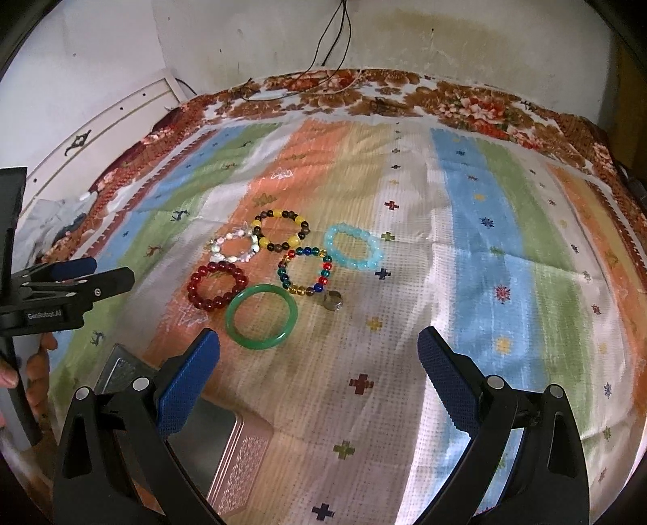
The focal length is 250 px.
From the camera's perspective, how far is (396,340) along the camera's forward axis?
0.210m

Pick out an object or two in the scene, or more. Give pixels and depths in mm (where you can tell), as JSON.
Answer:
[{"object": "blue bracelet", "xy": [353, 251]}, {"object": "small ring", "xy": [334, 301]}, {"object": "metal tin", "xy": [210, 440], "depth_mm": 106}]

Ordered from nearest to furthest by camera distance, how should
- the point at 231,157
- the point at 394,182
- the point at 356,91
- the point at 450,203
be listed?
1. the point at 450,203
2. the point at 394,182
3. the point at 231,157
4. the point at 356,91

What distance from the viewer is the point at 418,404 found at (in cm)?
16.6

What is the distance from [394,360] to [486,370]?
0.302 feet

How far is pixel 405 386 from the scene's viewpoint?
0.179 metres

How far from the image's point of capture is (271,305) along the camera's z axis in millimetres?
250

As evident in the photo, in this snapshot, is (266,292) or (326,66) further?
(326,66)

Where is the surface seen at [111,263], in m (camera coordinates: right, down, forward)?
(-0.371, -0.003, 0.321)

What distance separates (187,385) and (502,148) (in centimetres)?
69.2

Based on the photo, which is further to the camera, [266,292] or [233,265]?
[233,265]

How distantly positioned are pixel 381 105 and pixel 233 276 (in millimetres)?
638

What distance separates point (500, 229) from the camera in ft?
0.908

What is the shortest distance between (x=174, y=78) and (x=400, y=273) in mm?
1394

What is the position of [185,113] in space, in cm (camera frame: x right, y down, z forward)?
(-57.6, -63.5, 78.5)

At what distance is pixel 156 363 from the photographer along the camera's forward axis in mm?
209

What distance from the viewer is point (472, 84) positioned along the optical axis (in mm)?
609

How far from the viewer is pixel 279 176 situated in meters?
0.406
